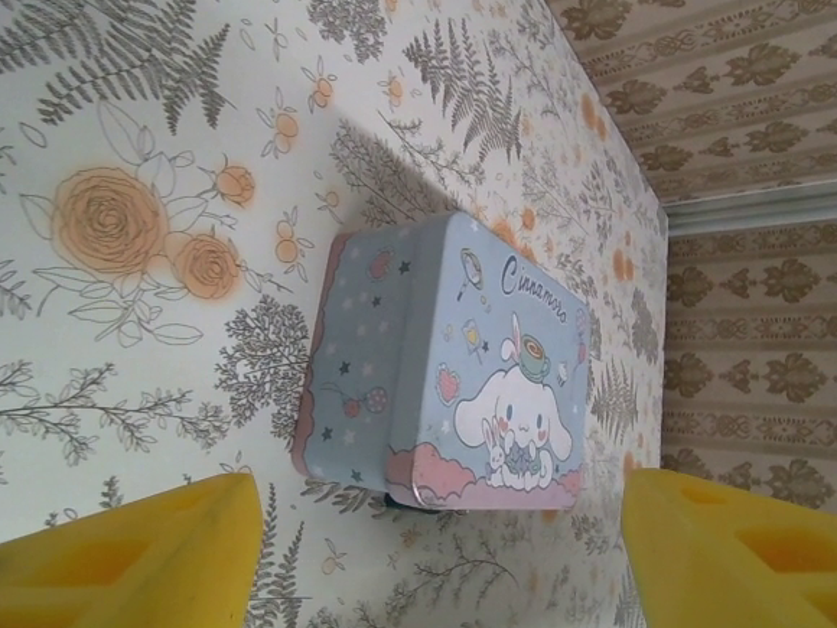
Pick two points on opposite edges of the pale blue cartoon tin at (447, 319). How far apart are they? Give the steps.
Physical span ≈ 12.4 cm
Edge pixels: (434, 508), (455, 214)
Span in pixels = sqrt((455 - 434)^2 + (508 - 214)^2) = 295 px
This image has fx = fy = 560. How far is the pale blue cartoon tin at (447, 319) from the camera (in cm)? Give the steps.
Depth = focal length * physical span / span in pixels = 560 * 12.4 / 295 = 23.5 cm
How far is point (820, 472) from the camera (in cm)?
69.6
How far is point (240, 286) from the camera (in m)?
0.246
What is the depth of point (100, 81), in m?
0.203
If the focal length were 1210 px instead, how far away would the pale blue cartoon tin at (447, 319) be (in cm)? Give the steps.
Depth = focal length * physical span / span in pixels = 1210 * 12.4 / 295 = 50.9 cm
